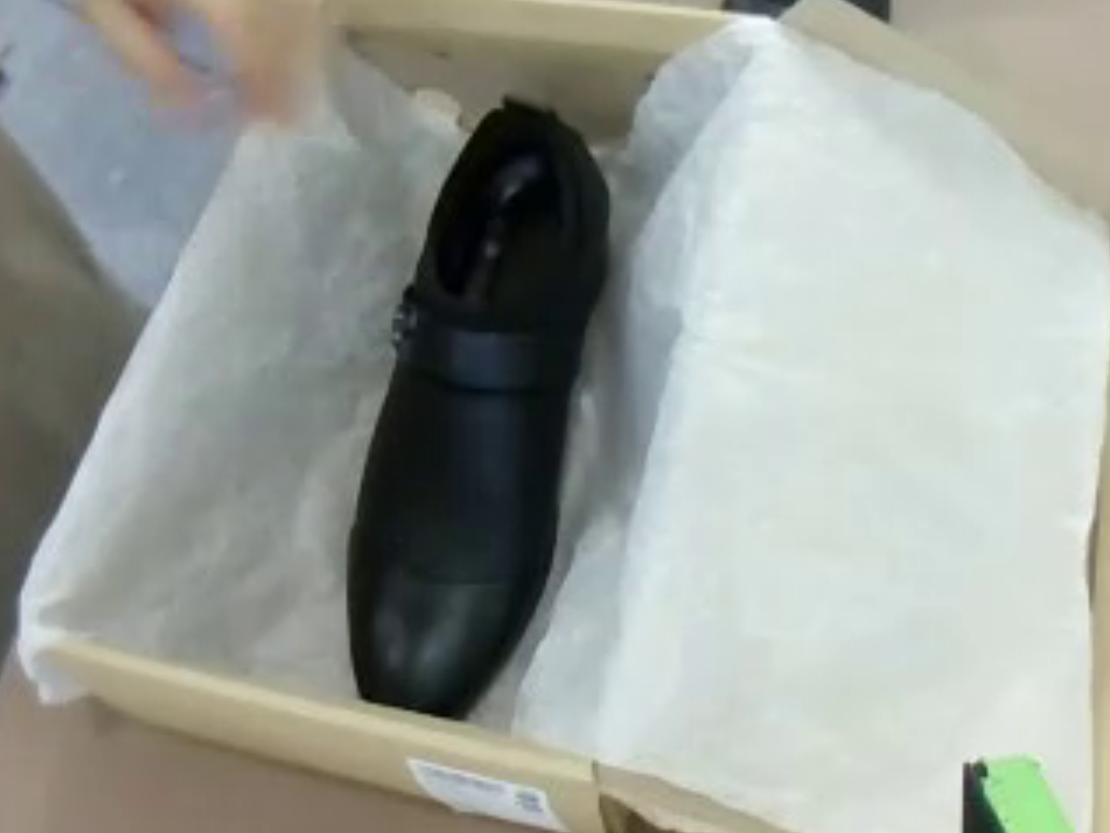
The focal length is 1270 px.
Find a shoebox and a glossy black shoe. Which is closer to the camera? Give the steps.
Shoebox: at (572, 57), depth ~ 57.6 cm
Glossy black shoe: at (456, 523), depth ~ 49.8 cm
Depths: 49.8 < 57.6
Answer: glossy black shoe
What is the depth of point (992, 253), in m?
0.530
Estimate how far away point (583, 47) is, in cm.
56.8
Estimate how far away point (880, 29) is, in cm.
52.1
